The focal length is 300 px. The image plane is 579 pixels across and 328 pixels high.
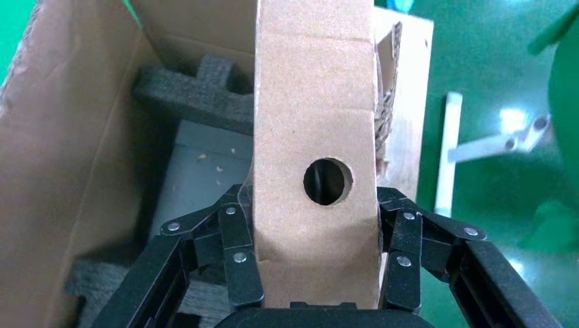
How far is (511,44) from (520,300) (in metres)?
1.526

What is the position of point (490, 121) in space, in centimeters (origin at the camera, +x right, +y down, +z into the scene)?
(79.9, -18.5, 118.5)

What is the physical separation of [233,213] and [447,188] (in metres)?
1.163

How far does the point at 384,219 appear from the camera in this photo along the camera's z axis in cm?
12.5

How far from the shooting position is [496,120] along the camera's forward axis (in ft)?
3.896

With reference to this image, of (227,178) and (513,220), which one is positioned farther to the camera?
(513,220)

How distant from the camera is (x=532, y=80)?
121.6 cm

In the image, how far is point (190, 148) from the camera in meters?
0.479

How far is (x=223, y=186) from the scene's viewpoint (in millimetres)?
482

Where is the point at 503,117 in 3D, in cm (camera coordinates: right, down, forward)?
(85.7, -20.2, 119.3)

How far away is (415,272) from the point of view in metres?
0.087

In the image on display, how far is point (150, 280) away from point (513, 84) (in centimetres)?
151.7

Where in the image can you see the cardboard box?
(316, 123)

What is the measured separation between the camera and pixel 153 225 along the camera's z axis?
0.468m

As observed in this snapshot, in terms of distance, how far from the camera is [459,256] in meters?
0.105

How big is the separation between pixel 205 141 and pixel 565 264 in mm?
1454

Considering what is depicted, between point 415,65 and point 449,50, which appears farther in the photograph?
point 449,50
